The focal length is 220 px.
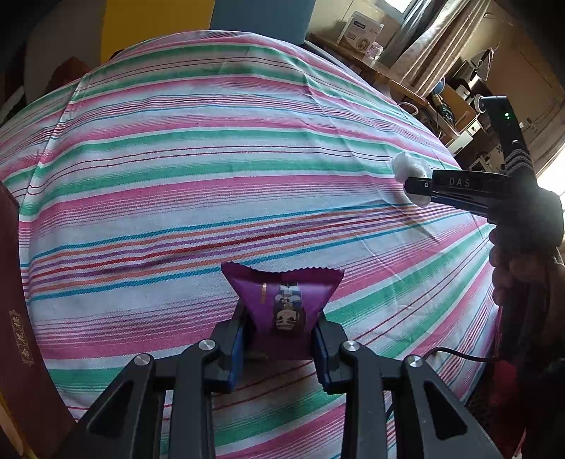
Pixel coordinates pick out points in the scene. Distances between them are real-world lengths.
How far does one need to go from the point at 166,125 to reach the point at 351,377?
0.229 m

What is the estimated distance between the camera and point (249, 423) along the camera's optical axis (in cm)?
9.1

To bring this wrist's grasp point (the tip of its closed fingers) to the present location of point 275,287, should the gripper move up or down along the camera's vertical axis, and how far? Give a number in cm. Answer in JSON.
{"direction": "up", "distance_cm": 1.8}

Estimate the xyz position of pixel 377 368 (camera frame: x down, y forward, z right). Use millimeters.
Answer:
(42, 60, 34)

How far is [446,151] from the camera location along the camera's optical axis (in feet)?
1.502

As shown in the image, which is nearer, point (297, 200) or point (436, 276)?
point (297, 200)

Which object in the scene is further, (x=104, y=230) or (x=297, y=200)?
(x=297, y=200)

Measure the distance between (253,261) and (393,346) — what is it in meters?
0.127

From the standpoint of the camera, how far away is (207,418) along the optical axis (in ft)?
0.144

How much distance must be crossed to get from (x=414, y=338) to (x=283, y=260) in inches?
5.30

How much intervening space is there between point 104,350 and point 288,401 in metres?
0.109

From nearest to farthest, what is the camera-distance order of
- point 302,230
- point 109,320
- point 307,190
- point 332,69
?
point 109,320
point 302,230
point 307,190
point 332,69

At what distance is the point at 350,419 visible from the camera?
0.143ft

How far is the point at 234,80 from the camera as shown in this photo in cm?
21.8

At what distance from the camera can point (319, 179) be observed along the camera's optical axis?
0.192 metres

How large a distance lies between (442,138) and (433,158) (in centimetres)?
166.1

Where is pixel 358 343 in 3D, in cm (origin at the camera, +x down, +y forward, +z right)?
(3.8, 7.4, 3.1)

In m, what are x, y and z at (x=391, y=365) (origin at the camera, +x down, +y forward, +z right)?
(0.046, 0.066, 0.044)

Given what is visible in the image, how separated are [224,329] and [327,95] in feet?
1.191

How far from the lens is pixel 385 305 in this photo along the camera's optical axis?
15.5 centimetres

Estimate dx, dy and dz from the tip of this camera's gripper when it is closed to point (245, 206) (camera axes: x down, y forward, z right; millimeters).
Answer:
(-64, 22, -23)

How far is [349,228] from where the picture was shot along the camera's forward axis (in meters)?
0.177

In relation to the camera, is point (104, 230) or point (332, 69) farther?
point (332, 69)

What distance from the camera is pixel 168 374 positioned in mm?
61

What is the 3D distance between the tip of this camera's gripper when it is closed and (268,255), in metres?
0.032

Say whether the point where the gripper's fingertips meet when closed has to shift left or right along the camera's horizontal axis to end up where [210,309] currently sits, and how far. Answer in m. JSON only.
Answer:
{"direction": "left", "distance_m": 0.037}

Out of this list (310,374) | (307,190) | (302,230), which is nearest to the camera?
(310,374)
